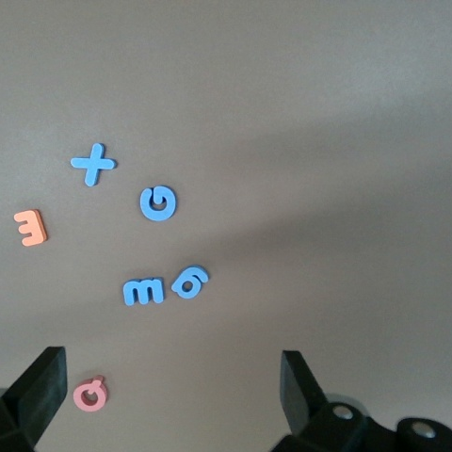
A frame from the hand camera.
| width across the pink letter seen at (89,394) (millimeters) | 36 |
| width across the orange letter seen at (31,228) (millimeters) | 24 |
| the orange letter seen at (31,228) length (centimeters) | 3 |
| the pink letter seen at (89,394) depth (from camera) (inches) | 14 |
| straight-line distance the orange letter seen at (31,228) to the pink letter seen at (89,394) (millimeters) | 177 |
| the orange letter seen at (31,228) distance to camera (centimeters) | 33 |
